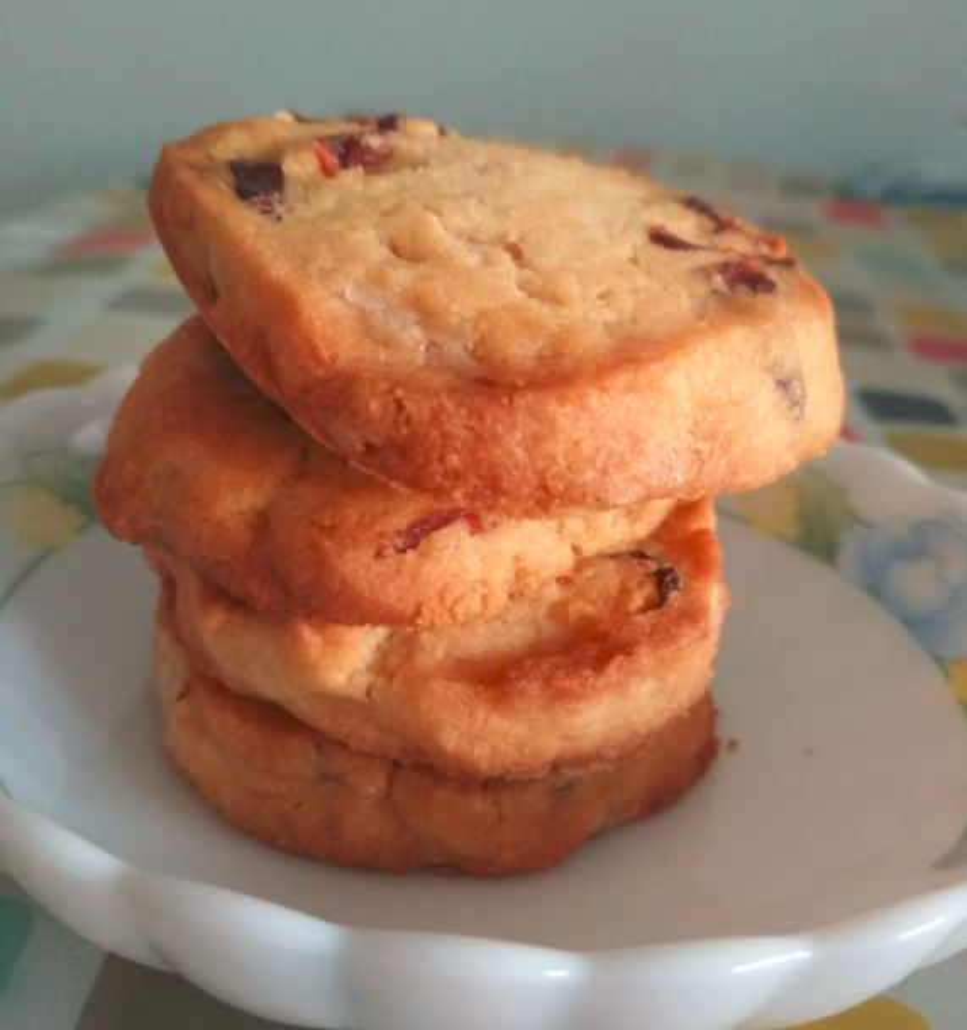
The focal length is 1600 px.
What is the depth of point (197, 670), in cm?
14.5
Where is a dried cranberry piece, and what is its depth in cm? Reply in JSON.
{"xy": [431, 527], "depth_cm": 12.8}
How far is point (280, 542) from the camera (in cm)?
12.9
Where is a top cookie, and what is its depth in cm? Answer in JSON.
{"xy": [500, 314], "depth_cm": 12.6}
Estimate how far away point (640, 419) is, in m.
0.121
